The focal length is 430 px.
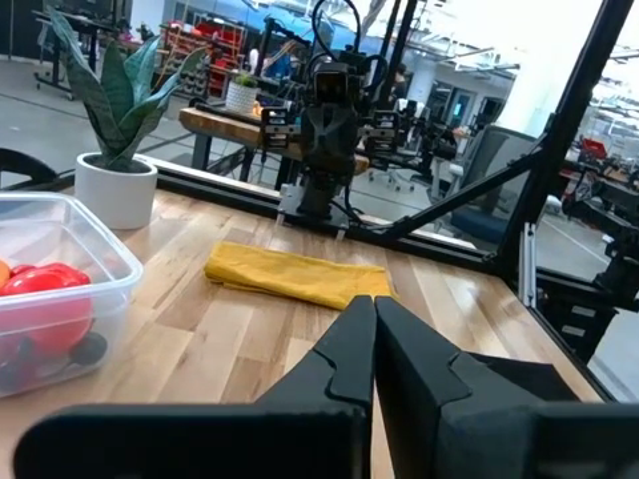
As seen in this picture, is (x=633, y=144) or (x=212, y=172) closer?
(x=212, y=172)

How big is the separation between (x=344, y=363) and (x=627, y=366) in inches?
132.41

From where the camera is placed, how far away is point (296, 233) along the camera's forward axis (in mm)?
731

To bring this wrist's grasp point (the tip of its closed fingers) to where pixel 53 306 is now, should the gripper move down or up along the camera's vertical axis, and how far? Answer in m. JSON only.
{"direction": "down", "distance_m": 0.021}

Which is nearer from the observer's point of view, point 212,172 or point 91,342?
point 91,342

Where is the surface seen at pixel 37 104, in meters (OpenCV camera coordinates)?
(-3.126, -1.504, 4.931)

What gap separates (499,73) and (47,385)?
4.841 meters

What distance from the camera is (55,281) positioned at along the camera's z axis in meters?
0.307

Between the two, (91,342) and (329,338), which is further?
(91,342)

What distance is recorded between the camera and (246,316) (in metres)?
0.454

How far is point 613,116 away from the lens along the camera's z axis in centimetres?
444.0

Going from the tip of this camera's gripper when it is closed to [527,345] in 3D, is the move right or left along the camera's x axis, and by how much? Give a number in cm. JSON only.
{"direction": "right", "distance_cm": 25.8}

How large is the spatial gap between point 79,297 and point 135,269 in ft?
0.156

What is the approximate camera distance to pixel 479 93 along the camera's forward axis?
4.418 m

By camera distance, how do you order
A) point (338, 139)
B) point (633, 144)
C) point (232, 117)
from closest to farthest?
point (338, 139), point (232, 117), point (633, 144)

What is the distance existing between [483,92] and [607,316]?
4.148 m

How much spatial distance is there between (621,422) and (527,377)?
46.7 centimetres

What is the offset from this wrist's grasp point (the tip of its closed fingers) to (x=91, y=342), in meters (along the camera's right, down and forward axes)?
(-0.175, 0.052, 0.198)

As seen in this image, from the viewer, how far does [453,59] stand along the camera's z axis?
14.554 ft

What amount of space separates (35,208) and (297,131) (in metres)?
0.326

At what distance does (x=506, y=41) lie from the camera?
418.5 centimetres

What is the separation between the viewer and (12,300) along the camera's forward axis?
249 mm

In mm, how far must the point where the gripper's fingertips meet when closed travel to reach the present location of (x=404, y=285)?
544

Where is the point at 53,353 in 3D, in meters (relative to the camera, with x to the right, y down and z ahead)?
(-0.175, 0.075, 0.291)

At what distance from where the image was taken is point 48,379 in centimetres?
30.3

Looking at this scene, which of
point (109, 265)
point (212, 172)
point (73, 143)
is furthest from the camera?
point (73, 143)

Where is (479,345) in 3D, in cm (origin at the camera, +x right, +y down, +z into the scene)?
(19.8, 13.0, 52.0)
